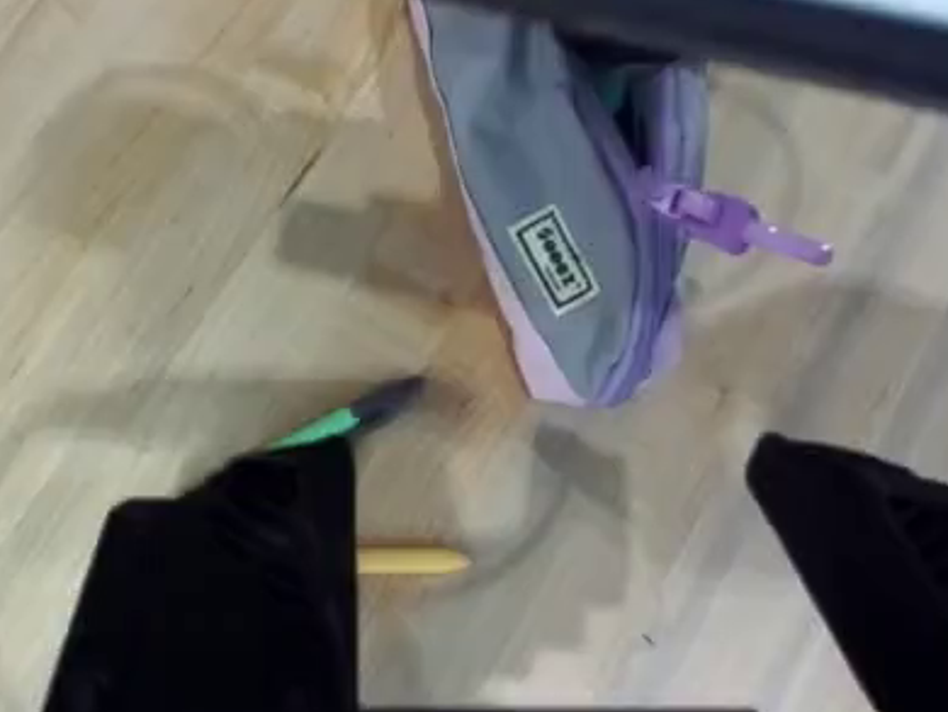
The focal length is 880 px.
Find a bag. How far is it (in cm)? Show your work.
Location: (572, 112)
Opposite edges: (474, 228), (701, 73)
Size in pixels = √((701 - 474)² + (228 - 73)²) = 275 px
Real size ≈ 9.9 cm
Distance = focal length · real size / size in pixels = 880 · 9.9 / 275 = 31.7 cm
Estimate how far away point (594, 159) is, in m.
0.318
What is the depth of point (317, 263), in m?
0.385
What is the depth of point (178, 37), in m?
0.391
